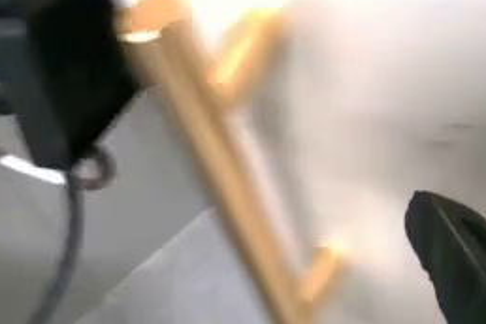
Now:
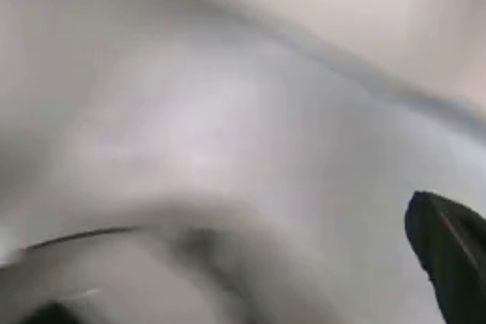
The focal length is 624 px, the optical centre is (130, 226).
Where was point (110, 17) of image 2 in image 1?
[124, 205]
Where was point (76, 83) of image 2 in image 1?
[85, 266]
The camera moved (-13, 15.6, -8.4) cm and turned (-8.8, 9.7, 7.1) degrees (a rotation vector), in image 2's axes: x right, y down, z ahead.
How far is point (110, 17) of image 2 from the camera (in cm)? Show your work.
In image 1: (124, 205)
Lens distortion: small
With the camera's turn undone = (124, 205) rotated by (8.8, -9.7, -7.1) degrees = (7, 114)
Parallax in x = 7 - 110 = -103 px
Pixels from centre = 7 - 130 = -123 px
Depth = (focal length × move right - pixels from centre × move ahead) / parallax = (624 × (-13) - (-123) × (-8.4)) / (-103) = (-8112 - 1033.2) / (-103) = -9145.2 / (-103) = 88.8 cm
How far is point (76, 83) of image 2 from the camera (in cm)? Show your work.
In image 1: (85, 266)
Lens distortion: small
With the camera's turn undone = (85, 266) rotated by (8.8, -9.7, -7.1) degrees = (-24, 182)
Parallax in x = -24 - 76 = -100 px
Pixels from centre = -24 - 130 = -154 px
Depth = (focal length × move right - pixels from centre × move ahead) / parallax = (624 × (-13) - (-154) × (-8.4)) / (-100) = (-8112 - 1293.6) / (-100) = -9405.6 / (-100) = 94.1 cm
